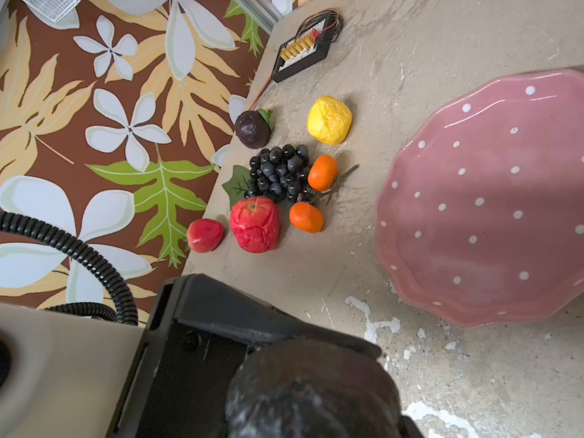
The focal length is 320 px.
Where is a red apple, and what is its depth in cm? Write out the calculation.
Location: (255, 214)
Opposite edges: (230, 224), (279, 224)
Span in pixels = 279 - 230 = 49 px
Real span ~ 6.5 cm
Depth = focal length * real span / span in pixels = 320 * 6.5 / 49 = 42.4 cm
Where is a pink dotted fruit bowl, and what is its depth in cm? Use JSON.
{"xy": [521, 192], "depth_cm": 24.5}
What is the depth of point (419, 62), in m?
0.374
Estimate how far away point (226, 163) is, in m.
0.694
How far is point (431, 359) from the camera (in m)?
0.268
